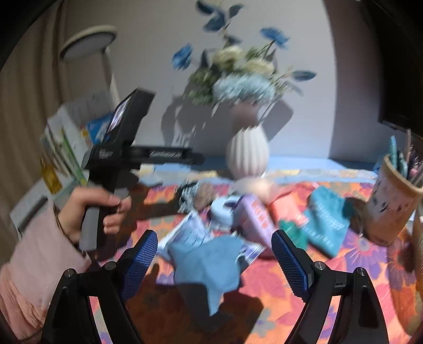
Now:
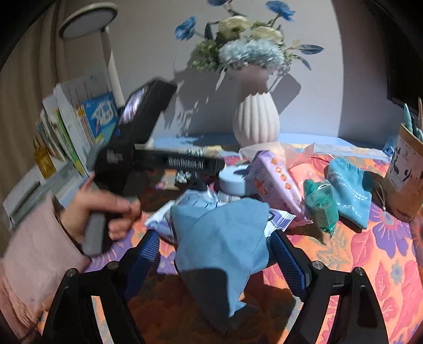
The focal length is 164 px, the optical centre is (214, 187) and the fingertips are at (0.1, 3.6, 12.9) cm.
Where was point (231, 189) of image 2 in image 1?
[221, 220]
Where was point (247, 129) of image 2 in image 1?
[238, 162]
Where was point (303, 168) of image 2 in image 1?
[285, 201]
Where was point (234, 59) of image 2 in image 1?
[226, 98]
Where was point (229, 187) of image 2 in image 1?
[219, 219]
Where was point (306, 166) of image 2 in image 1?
[288, 199]
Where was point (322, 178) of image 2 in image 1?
[303, 207]
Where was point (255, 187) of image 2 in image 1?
[240, 221]
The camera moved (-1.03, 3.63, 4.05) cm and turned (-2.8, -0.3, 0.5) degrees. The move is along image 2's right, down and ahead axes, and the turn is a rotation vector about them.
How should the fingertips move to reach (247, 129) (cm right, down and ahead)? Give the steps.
In image 1: (238, 162)
Lens distortion: too large to triangulate
Depth ≈ 26.7 cm
Right of the camera ≈ 5.8 cm
Down from the camera ≈ -10.2 cm
Offset = (right, down, depth) - fingertips = (5.8, -10.2, 26.7) - (0.1, 3.6, 12.9) = (5.7, -13.8, 13.8) cm
Between the fingers? no
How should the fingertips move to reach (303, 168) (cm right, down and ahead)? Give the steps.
In image 1: (285, 201)
Lens distortion: too large to triangulate
Depth ≈ 20.0 cm
Right of the camera ≈ 12.4 cm
Down from the camera ≈ -2.6 cm
Offset = (right, down, depth) - fingertips = (12.4, -2.6, 20.0) - (0.1, 3.6, 12.9) = (12.3, -6.2, 7.1) cm
Between the fingers? no
